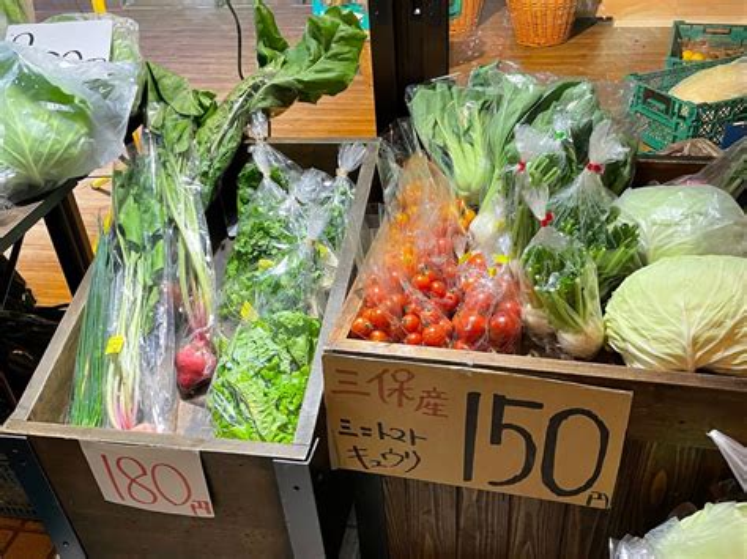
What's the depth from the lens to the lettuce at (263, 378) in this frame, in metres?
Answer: 1.51
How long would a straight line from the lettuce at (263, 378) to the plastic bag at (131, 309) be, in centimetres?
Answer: 27
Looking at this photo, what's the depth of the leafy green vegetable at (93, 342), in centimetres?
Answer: 158
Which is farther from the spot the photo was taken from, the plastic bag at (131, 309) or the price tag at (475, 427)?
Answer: plastic bag
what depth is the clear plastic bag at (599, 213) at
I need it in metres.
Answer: 1.50
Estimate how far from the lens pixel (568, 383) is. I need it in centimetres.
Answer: 132
